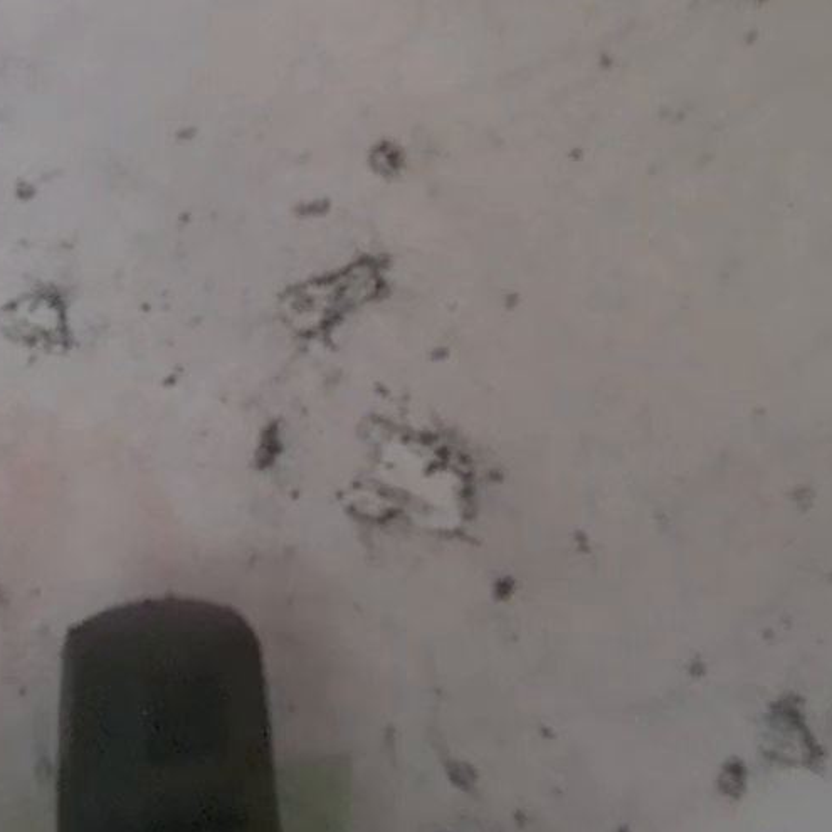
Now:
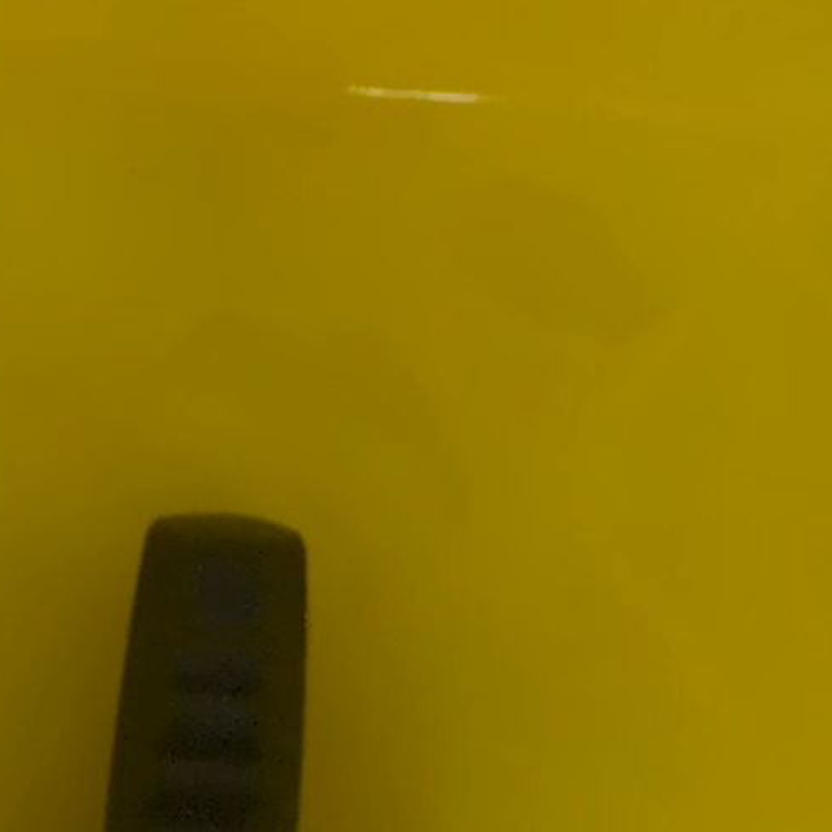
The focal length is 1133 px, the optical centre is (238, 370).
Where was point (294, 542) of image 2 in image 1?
moved
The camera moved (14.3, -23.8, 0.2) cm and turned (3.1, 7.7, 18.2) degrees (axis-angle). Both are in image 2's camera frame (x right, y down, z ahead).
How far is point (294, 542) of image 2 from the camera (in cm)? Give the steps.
Match in image 1: it moved, so can't triangulate
Depth by eye ≈ 9.6 cm
